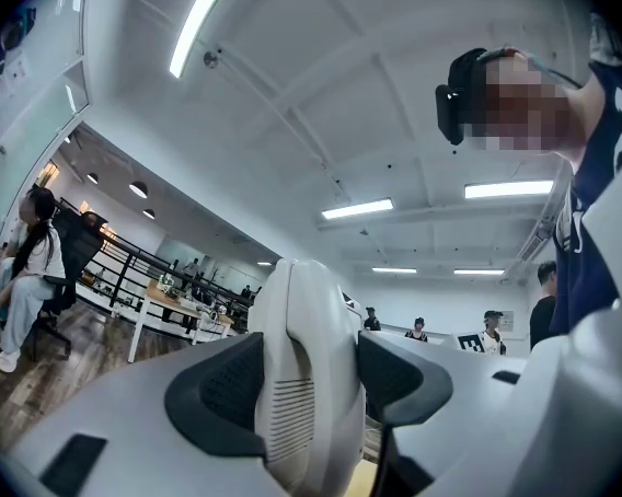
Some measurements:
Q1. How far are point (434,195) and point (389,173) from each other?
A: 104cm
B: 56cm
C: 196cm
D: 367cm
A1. A

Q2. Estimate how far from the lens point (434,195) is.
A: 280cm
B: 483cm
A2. A

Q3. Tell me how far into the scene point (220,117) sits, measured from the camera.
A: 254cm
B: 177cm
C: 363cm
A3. A

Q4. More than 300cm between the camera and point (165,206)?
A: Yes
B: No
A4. A

